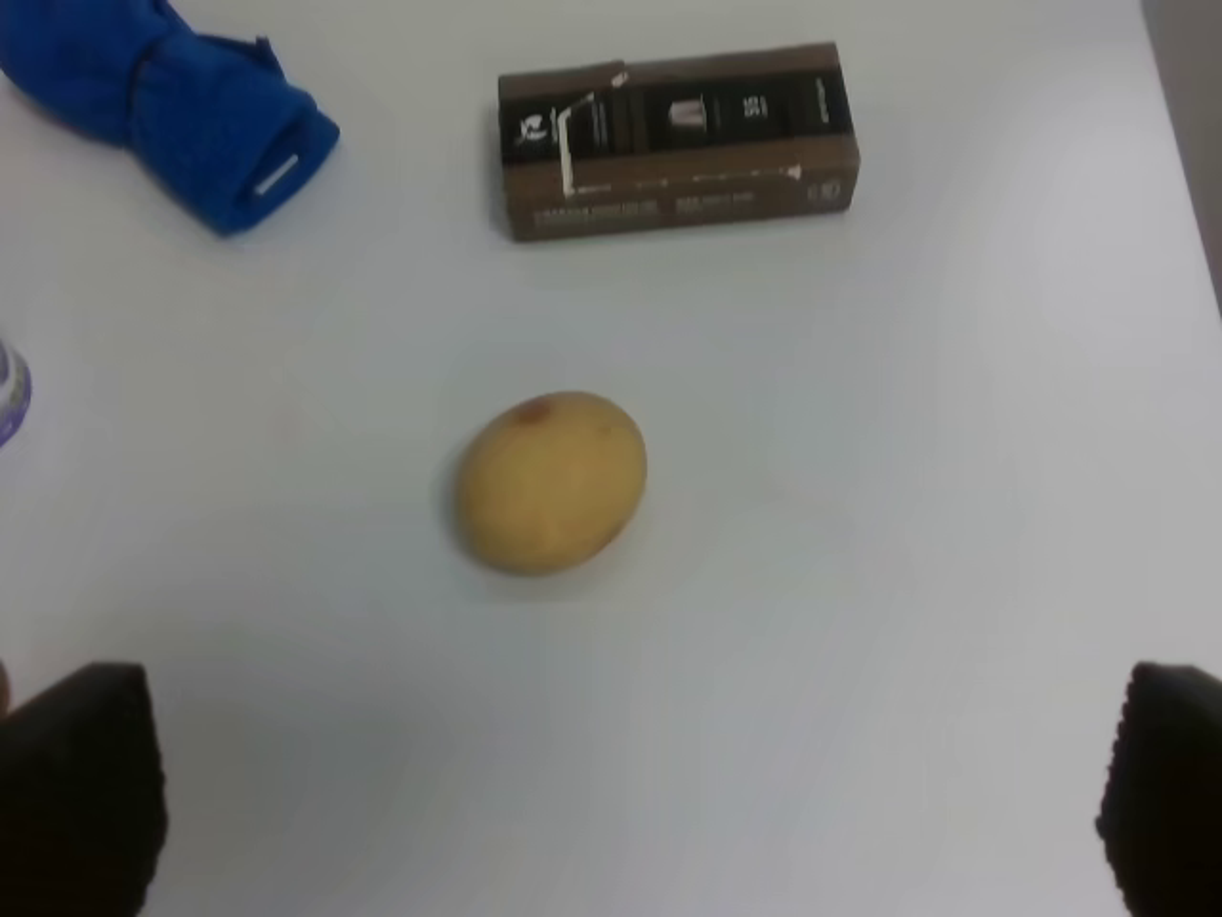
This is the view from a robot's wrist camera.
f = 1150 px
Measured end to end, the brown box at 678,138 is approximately 144 mm.
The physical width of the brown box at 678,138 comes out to 68 mm.
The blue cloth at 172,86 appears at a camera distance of 485 mm.
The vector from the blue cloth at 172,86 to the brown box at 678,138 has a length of 212 mm.
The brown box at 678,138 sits 474 mm from the camera.
